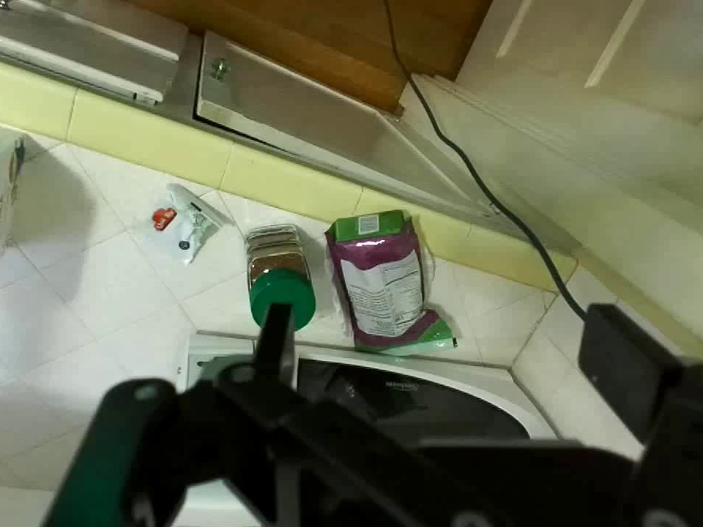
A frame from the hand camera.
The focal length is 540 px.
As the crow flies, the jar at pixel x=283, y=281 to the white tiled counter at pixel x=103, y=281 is 0.235 meters.
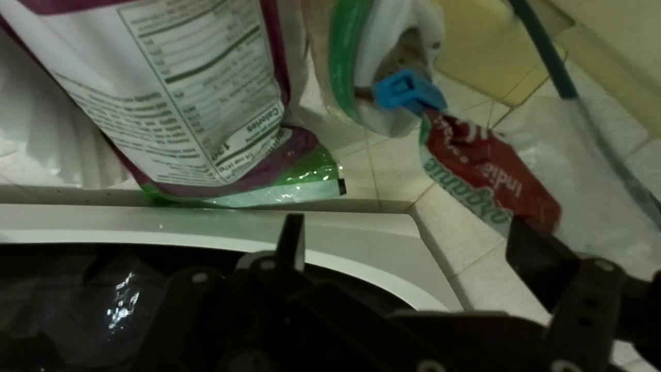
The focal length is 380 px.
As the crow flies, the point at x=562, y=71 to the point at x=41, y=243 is 0.307 meters.
